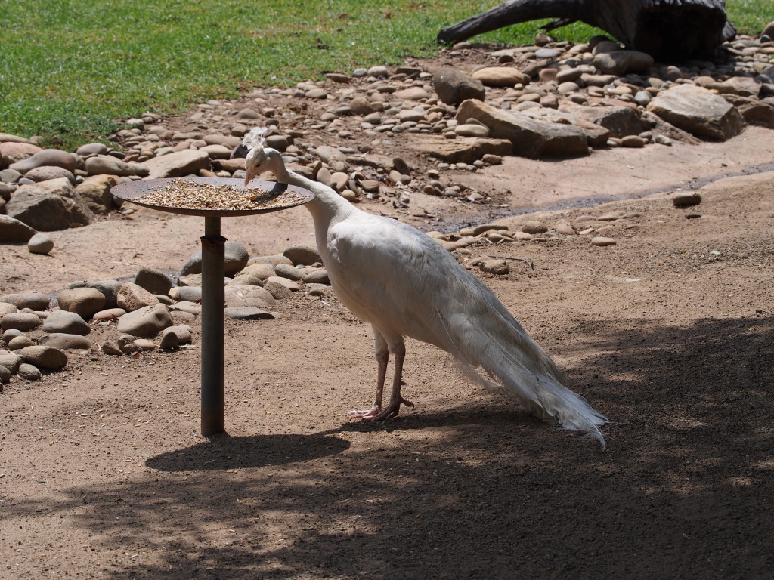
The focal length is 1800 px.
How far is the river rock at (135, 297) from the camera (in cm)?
1585.9
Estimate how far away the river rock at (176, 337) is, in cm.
1431.2
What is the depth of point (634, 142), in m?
27.906
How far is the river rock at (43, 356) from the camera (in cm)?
1329.7
